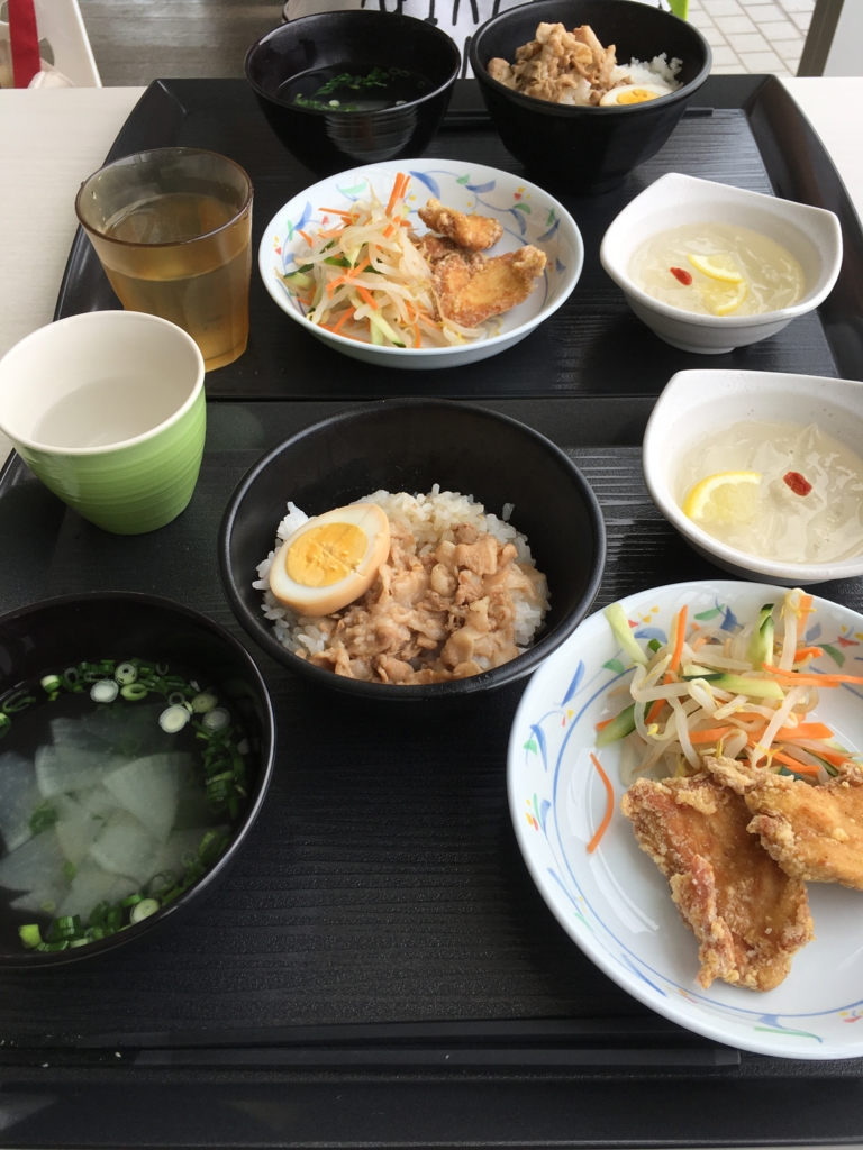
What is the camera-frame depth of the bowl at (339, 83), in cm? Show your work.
Edges: (245, 71), (459, 71)
Actual size across the view ~ 13.2 cm
Apparent size = 459 - 245 = 214 px
Focal length ~ 960 px
Depth = focal length * actual size / apparent size = 960 * 13.2 / 214 = 59.2 cm
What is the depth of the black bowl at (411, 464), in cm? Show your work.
Edges: (219, 549), (605, 549)
Actual size across the view ~ 15.0 cm
Apparent size = 605 - 219 = 386 px
Depth = focal length * actual size / apparent size = 960 * 15.0 / 386 = 37.3 cm
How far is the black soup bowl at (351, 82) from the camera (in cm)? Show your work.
Edges: (244, 70), (459, 70)
Actual size across the view ~ 13.3 cm
Apparent size = 459 - 244 = 215 px
Depth = focal length * actual size / apparent size = 960 * 13.3 / 215 = 59.4 cm
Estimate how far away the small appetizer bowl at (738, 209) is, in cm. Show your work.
Edges: (600, 257), (842, 257)
Actual size across the view ~ 12.7 cm
Apparent size = 842 - 600 = 242 px
Depth = focal length * actual size / apparent size = 960 * 12.7 / 242 = 50.4 cm
